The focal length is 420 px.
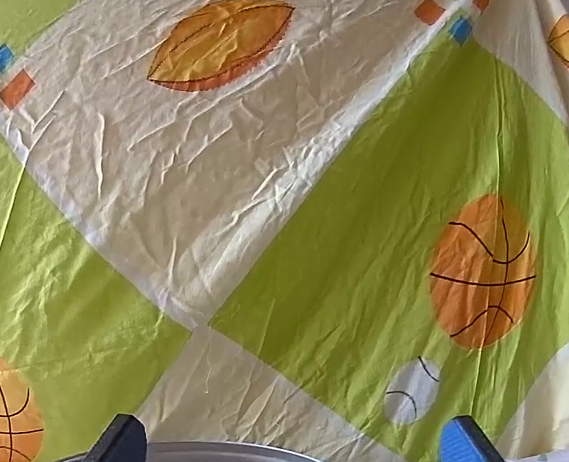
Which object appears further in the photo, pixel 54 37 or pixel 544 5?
pixel 544 5

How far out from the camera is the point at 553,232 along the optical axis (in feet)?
1.357

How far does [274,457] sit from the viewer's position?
335 millimetres

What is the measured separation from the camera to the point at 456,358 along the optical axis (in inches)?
15.57

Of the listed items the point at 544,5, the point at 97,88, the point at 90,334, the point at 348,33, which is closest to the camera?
the point at 90,334

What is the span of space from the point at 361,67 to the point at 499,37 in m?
0.215

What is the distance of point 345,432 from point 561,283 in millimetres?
300

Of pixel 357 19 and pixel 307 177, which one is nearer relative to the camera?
pixel 307 177

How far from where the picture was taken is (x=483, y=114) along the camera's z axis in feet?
1.429

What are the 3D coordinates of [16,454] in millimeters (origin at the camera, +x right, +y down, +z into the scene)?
(-305, 234, 347)

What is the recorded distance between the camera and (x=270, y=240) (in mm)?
381

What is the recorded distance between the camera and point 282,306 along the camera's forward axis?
39.5 centimetres

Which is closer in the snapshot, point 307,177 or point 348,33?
point 307,177

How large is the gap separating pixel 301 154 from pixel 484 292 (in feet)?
0.777

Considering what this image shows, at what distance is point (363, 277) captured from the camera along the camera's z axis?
1.345ft

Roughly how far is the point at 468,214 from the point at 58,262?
16.32 inches

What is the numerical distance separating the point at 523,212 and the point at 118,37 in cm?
48.5

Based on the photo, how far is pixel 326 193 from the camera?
39.5cm

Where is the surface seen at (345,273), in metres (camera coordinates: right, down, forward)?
(0.060, 0.041, 0.409)

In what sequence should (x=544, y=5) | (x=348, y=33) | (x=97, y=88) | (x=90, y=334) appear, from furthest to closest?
(x=544, y=5) → (x=348, y=33) → (x=97, y=88) → (x=90, y=334)

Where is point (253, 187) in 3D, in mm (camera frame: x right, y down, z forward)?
(-29, -42, 392)

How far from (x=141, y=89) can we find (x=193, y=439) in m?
0.357

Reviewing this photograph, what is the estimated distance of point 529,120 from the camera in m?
0.435
